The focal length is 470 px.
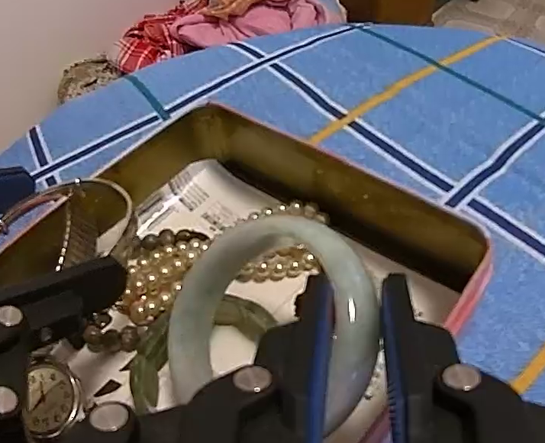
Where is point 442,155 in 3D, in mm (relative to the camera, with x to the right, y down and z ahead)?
(85, -33, 223)

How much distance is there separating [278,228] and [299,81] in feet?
0.53

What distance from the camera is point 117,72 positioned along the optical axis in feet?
3.52

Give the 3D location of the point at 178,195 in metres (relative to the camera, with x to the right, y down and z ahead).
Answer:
(-0.046, -0.012, 0.224)

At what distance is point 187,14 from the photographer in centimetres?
114.7

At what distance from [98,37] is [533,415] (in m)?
1.26

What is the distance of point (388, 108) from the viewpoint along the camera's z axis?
0.25m

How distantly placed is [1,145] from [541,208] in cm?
118.6

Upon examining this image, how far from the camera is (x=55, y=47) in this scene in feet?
3.36

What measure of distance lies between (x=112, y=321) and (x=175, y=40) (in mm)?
1005

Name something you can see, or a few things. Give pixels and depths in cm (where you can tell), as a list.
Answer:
- pale jade bangle [212, 291]
- open metal tin [365, 199]: 18.2 cm
- wristwatch [48, 394]: 16.4 cm

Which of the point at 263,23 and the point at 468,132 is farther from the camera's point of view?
the point at 263,23

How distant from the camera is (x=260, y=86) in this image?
0.28 meters

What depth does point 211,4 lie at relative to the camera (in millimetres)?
1039

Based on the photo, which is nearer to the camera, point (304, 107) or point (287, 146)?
point (287, 146)

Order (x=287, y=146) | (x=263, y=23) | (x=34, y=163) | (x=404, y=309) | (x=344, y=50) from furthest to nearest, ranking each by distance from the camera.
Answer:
(x=263, y=23)
(x=344, y=50)
(x=34, y=163)
(x=287, y=146)
(x=404, y=309)

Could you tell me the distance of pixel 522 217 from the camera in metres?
0.19

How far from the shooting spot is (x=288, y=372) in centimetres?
8.4
